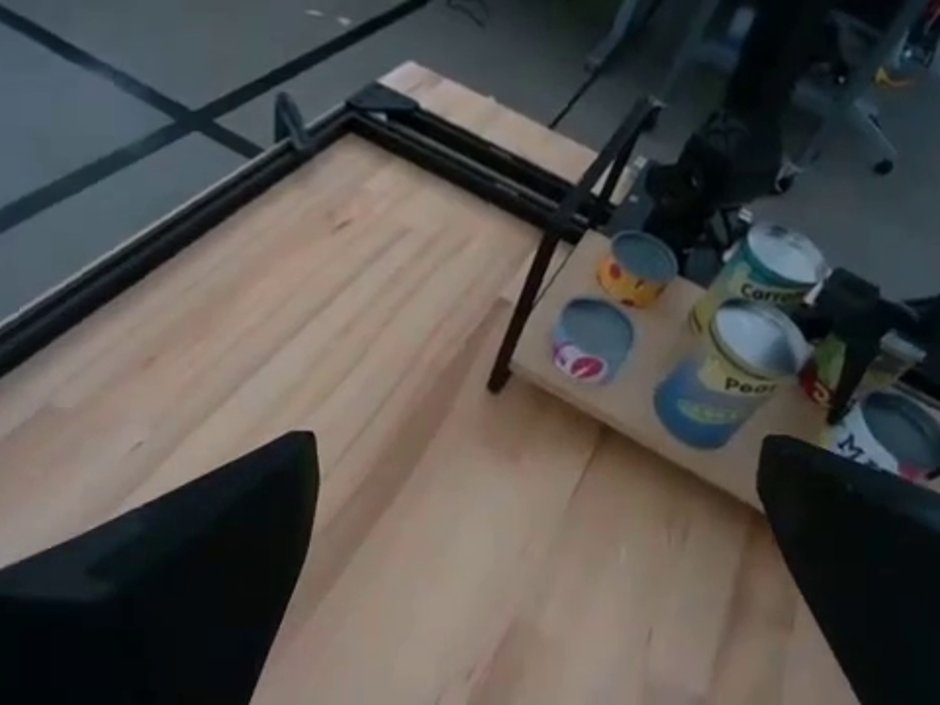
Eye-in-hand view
1. The tin can at column 592, row 333 width?
Options: 2.6 cm | 3.9 cm | 8.7 cm | 5.8 cm
5.8 cm
2. Estimate the distance from the camera to the tin can at column 592, row 333.
Options: 25.4 cm | 48.9 cm
48.9 cm
